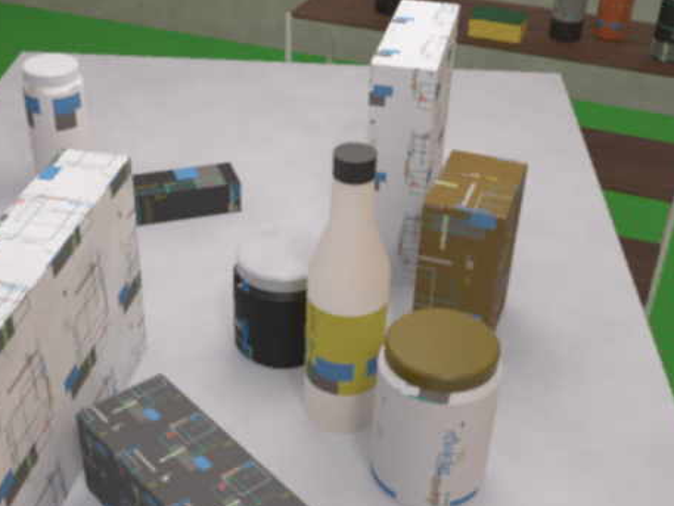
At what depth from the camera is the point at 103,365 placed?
760mm

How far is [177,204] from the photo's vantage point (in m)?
1.03

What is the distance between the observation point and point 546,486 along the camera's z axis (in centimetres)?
74.7

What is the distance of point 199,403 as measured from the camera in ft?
2.65

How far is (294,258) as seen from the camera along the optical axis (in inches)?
32.27

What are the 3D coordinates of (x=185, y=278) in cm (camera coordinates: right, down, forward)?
(-14.6, 2.4, 95.7)

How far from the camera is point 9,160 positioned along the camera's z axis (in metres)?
1.14

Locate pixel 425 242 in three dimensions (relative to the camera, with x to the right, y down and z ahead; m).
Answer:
(0.071, -0.008, 0.816)

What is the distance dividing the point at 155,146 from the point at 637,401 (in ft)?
2.06

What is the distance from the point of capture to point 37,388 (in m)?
0.64

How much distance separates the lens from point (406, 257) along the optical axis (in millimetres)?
943

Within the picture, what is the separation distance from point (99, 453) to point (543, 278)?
19.10 inches
